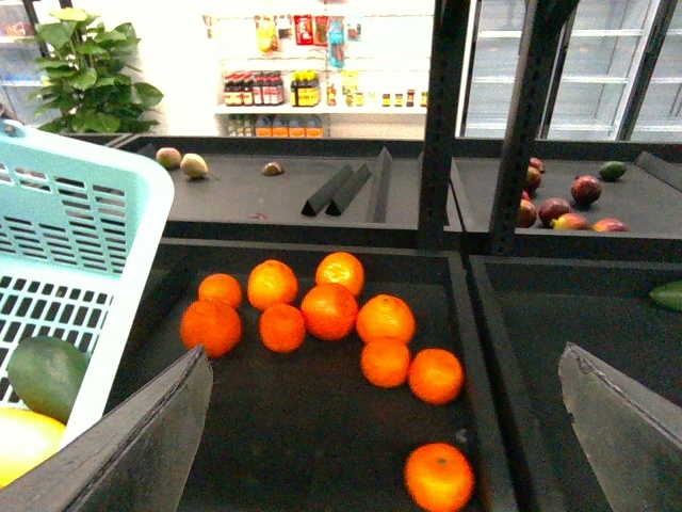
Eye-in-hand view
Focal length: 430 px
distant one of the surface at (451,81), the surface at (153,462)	the surface at (451,81)
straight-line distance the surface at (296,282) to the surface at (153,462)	72.5 cm
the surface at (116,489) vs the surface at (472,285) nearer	the surface at (116,489)
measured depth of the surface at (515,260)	83.3 cm
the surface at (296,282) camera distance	79.9 cm
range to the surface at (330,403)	62.3 cm
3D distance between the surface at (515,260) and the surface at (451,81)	36.4 cm
